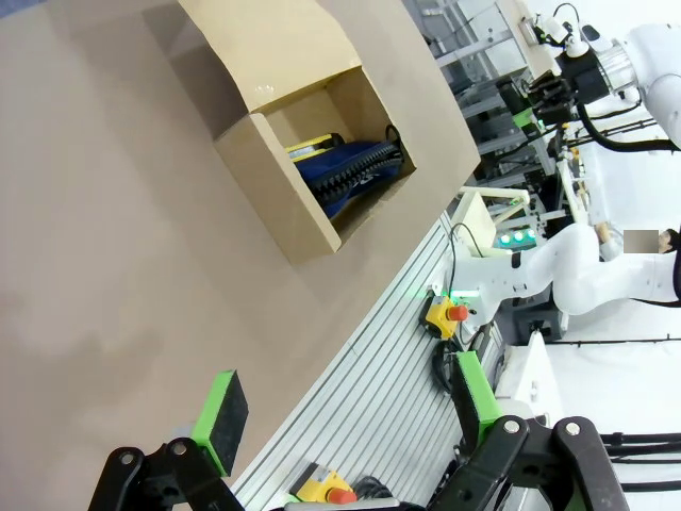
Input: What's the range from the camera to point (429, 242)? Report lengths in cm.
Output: 97.7 cm.
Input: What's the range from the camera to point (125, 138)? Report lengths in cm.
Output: 35.3 cm.
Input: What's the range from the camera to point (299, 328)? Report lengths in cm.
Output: 49.0 cm.
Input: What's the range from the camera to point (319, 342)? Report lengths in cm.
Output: 51.1 cm.
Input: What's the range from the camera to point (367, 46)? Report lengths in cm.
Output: 68.6 cm.
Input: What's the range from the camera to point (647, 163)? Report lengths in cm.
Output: 191.8 cm.
